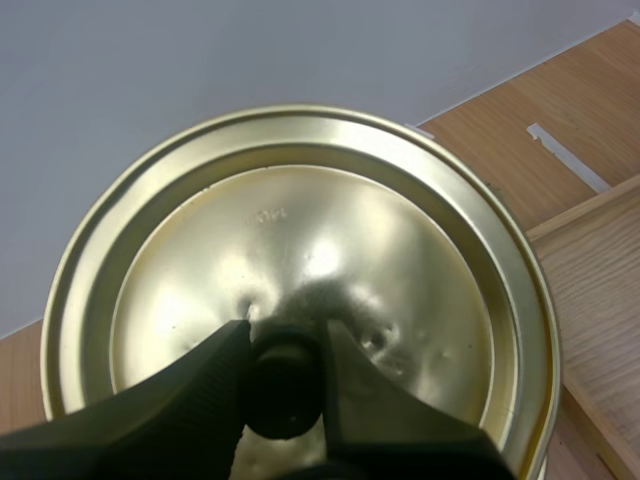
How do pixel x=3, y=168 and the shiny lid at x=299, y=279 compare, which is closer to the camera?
It looks like the shiny lid at x=299, y=279 is nearer.
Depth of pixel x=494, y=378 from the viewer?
The depth is 133 millimeters.
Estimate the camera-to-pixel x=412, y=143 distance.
128 millimeters from the camera.
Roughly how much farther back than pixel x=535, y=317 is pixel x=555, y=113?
219 millimeters farther.
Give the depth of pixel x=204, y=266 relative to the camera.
About 139 millimeters.
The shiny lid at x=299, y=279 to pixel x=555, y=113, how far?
About 325 millimeters, straight-line.
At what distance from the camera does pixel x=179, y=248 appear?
139 millimeters, roughly.
